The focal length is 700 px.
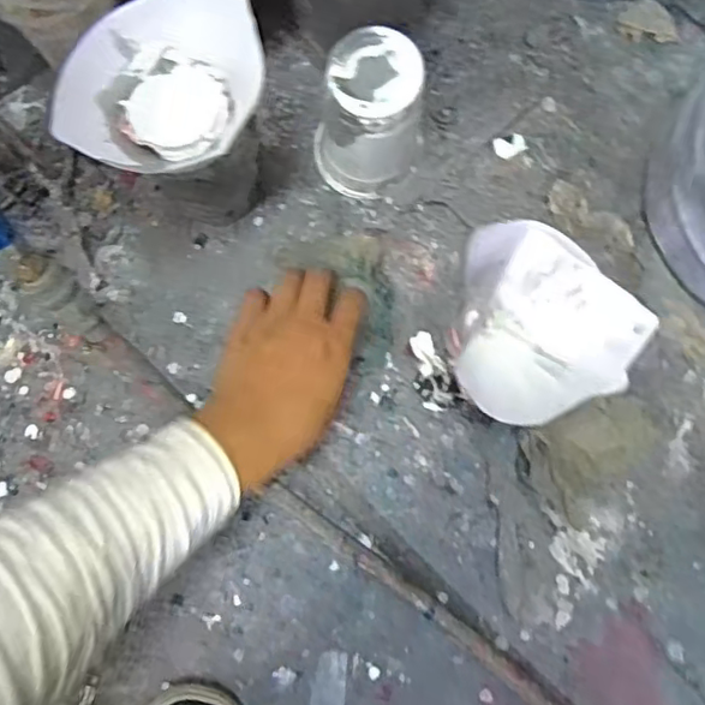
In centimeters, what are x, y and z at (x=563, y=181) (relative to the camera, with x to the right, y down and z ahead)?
(17.5, -14.5, 58.1)

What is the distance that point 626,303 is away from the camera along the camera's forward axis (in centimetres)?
46.1

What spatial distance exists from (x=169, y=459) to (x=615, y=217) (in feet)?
1.388

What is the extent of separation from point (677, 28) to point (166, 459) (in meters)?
0.569

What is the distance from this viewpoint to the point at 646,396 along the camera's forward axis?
585mm

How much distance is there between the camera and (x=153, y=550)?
35.9 centimetres

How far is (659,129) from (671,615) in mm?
389

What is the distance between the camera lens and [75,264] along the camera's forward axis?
0.558 meters

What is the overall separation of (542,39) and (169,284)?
0.386 metres

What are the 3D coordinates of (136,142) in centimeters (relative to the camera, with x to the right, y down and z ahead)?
(-13.7, -13.4, 41.9)

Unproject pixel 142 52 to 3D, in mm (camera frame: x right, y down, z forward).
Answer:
(-135, -194, 418)

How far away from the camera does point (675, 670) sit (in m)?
0.572

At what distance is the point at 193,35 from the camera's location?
42.2cm

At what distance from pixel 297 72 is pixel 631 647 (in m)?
0.532

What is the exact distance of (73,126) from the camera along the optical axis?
0.386 meters

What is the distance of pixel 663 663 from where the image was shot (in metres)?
0.572

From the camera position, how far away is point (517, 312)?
1.653 feet

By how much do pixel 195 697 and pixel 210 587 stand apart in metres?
0.073

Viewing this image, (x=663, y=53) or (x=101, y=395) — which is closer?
(x=101, y=395)
